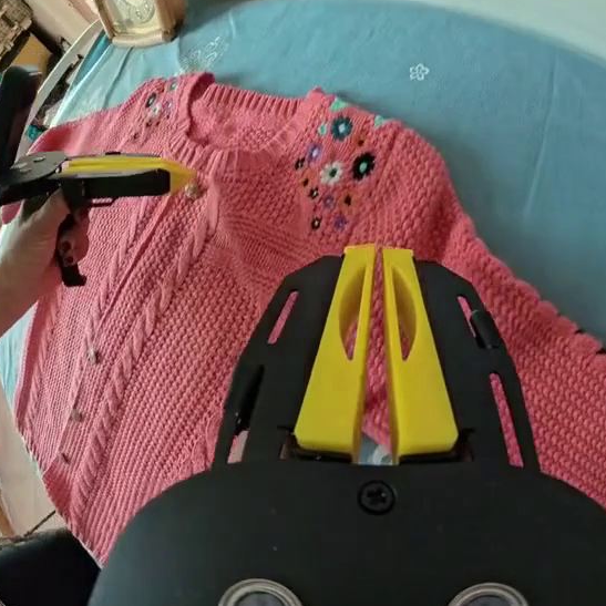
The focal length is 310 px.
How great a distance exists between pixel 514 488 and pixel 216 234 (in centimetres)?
26.8

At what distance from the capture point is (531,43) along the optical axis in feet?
0.553

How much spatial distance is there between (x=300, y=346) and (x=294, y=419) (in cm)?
2.0

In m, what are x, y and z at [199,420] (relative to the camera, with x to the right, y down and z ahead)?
(-0.089, 0.098, 0.252)

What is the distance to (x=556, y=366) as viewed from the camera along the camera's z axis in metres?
0.149

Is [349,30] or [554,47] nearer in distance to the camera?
[554,47]

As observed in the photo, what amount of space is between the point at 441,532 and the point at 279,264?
8.13 inches

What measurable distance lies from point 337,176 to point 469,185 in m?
0.099

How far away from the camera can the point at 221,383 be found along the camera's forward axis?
0.248m

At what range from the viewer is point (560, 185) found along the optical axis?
0.160 m

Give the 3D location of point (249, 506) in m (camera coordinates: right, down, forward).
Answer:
(-0.011, 0.037, 0.051)

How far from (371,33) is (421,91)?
4.20 inches

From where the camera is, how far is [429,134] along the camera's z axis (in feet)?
0.670

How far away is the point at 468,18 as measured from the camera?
19.7 centimetres

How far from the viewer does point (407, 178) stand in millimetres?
184

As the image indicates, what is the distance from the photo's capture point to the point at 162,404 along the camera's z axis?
0.884 ft

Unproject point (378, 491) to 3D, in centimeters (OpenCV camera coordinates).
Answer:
(1.2, 3.5, 5.1)

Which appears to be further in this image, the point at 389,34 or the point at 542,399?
the point at 389,34

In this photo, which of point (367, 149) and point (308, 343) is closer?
point (308, 343)

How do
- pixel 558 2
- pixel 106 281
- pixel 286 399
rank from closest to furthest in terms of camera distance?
1. pixel 286 399
2. pixel 558 2
3. pixel 106 281

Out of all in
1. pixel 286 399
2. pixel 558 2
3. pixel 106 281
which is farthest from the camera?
pixel 106 281

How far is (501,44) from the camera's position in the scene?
0.181m

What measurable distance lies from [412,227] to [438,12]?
266 millimetres
